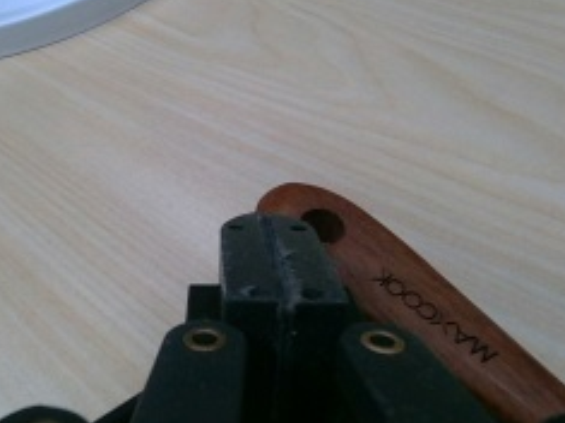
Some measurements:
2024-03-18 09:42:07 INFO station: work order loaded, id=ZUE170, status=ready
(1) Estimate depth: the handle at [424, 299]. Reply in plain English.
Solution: From the lens, the handle at [424, 299] is about 88 mm away.
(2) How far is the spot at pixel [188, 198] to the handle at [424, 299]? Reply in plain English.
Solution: The 3D distance between the spot at pixel [188, 198] and the handle at [424, 299] comes to 72 mm.
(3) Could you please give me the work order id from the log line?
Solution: It is ZUE170.
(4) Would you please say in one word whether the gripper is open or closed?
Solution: Closed
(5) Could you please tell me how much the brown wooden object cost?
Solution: I'm sorry, but the photo doesn't show what it cost.
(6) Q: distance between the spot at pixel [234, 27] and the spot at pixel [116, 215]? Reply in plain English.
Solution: The real-world distance between the spot at pixel [234, 27] and the spot at pixel [116, 215] is approximately 84 mm.
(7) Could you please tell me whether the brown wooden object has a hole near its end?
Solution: Yes, there is a hole near its rounded end.
